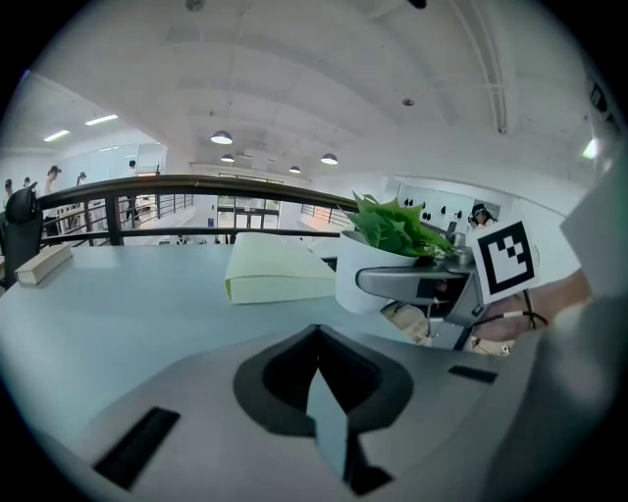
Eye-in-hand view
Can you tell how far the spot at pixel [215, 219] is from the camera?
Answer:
Its depth is about 6069 mm.
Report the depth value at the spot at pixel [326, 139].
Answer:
Roughly 4496 mm.
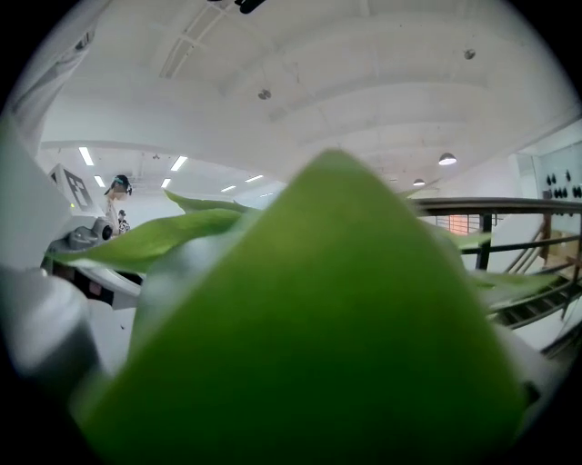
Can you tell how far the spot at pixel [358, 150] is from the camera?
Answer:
Its depth is about 4272 mm.
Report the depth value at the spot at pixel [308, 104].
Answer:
Roughly 2565 mm.
